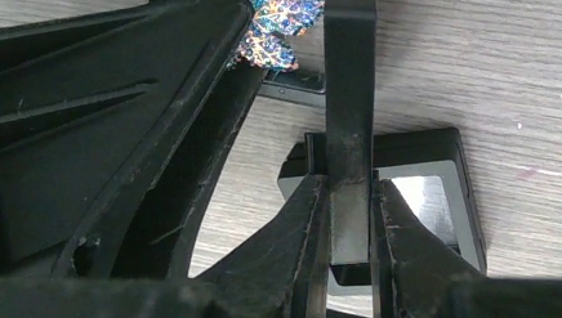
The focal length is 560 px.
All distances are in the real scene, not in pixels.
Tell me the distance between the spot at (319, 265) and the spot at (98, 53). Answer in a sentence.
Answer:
The direct distance between the spot at (319, 265) and the spot at (98, 53) works out to 3.5 inches.
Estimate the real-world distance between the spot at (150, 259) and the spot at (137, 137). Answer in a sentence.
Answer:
The distance separating the spot at (150, 259) and the spot at (137, 137) is roughly 1.8 inches.
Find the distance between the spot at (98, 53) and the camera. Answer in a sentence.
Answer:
Looking through the camera, the spot at (98, 53) is about 6.1 inches away.
